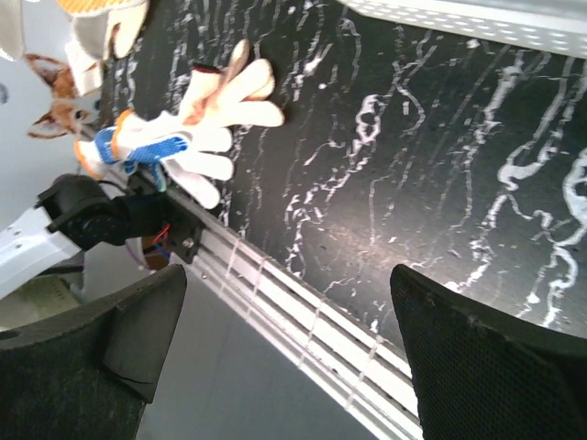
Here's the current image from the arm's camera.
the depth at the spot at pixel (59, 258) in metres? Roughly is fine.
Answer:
0.44 m.
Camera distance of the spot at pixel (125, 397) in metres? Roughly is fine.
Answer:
0.10 m.
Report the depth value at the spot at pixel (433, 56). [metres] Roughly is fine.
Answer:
0.28 m.
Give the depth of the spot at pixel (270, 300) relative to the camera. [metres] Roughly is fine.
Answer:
0.43 m.
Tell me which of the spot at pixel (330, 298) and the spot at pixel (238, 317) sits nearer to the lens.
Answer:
The spot at pixel (330, 298).
